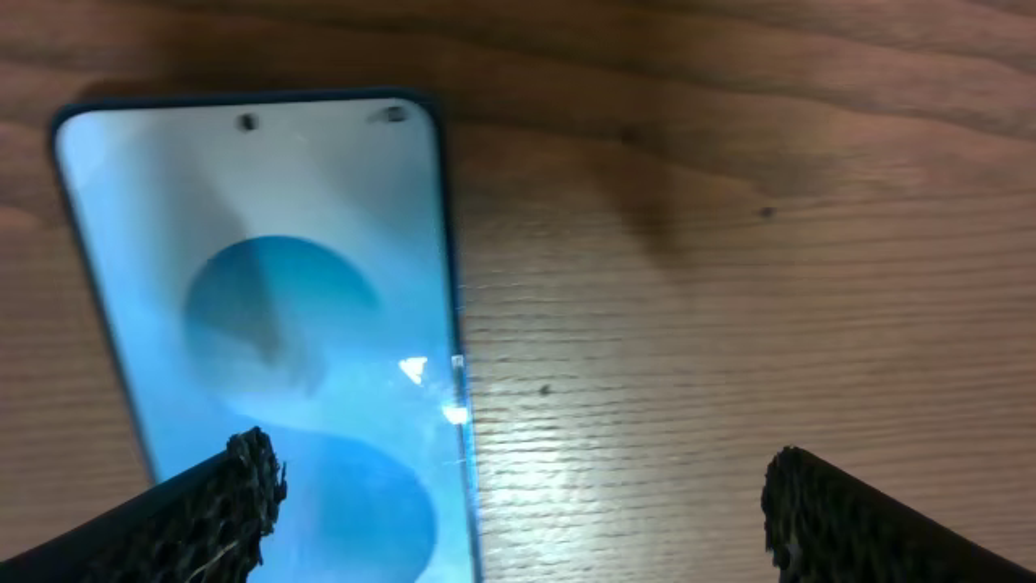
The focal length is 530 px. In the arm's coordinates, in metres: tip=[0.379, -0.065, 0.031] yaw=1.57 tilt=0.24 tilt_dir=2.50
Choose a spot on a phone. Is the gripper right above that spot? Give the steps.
Phone: pixel (256, 203)
Where the gripper would land: (495, 379)
Error right in the picture ≈ -0.050 m
Error up in the picture ≈ 0.047 m
Picture right, in the arm's axes = (cos(yaw), sin(yaw)) = (cos(1.57), sin(1.57)) = (0.001, 1.000)
Picture up, in the arm's axes = (-sin(yaw), cos(yaw)) = (-1.000, 0.001)
Move = error right * picture right + error up * picture up = -0.050 * (0.001, 1.000) + 0.047 * (-1.000, 0.001) = (-0.047, -0.050) m
Target = tip + move = (0.379, -0.065) + (-0.047, -0.050) = (0.332, -0.115) m
Distance to move = sqrt((-0.047)^2 + (-0.050)^2) = 0.069 m
Lined up (within 0.02 m)? 0.069 >= 0.02, so no
